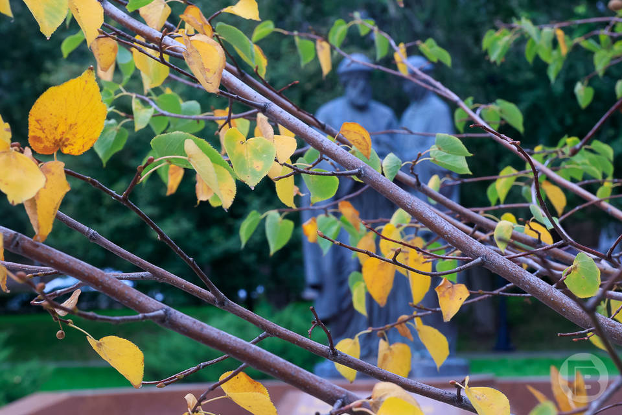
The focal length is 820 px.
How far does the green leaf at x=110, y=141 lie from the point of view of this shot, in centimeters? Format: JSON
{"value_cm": 90.0}
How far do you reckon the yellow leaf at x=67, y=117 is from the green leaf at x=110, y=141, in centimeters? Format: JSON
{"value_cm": 33.3}
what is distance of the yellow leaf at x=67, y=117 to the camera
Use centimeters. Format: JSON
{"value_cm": 57.1}
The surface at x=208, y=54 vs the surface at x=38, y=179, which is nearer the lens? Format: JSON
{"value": "surface at x=38, y=179"}
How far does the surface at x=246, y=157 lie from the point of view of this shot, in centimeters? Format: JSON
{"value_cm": 63.8}
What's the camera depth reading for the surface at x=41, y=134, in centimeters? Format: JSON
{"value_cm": 56.9}
